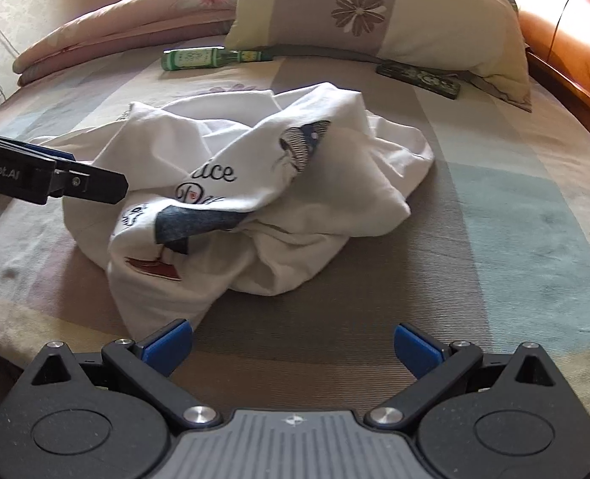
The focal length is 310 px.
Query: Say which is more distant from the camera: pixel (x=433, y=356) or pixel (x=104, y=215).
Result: pixel (x=104, y=215)
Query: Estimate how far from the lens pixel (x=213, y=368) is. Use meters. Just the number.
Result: 0.195
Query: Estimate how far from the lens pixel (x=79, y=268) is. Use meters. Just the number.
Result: 0.251
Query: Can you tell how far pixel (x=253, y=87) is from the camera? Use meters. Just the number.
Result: 0.497
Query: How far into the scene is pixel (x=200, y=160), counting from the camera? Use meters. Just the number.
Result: 0.268
